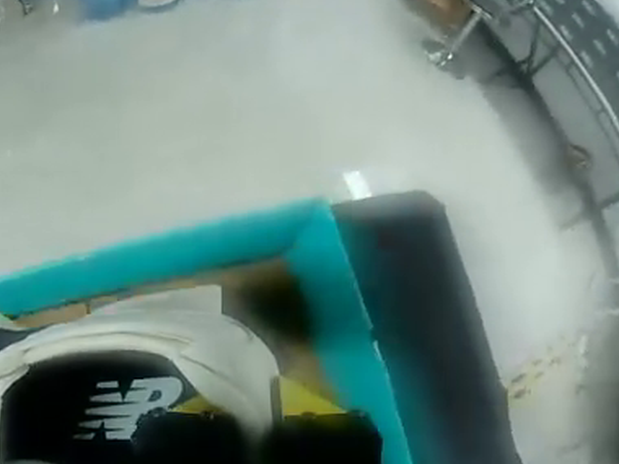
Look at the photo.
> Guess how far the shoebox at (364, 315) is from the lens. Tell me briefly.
That's 10.6in.
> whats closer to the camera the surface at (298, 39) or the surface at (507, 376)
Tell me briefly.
The nearer one is the surface at (507, 376).
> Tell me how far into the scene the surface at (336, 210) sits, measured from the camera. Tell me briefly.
That's 18.7in.
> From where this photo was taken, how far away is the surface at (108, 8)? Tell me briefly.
54.0in, roughly.
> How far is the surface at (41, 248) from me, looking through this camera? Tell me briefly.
About 39.3in.
